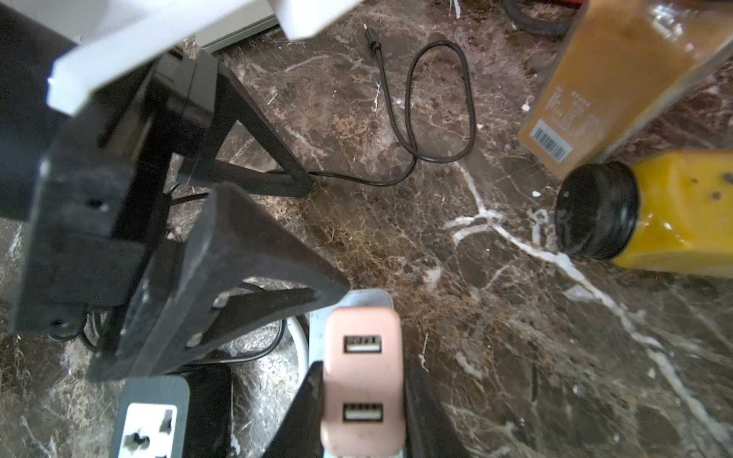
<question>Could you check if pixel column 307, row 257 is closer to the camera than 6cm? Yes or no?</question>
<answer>No.</answer>
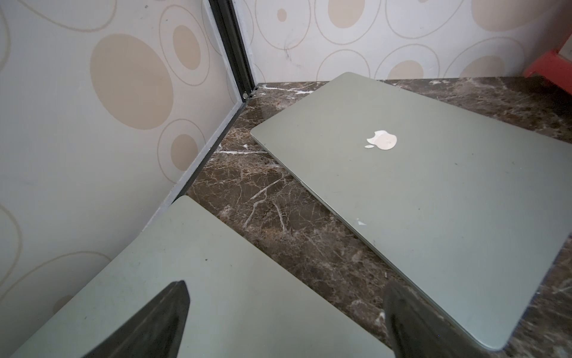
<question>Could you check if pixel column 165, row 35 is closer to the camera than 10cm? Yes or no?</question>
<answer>No.</answer>
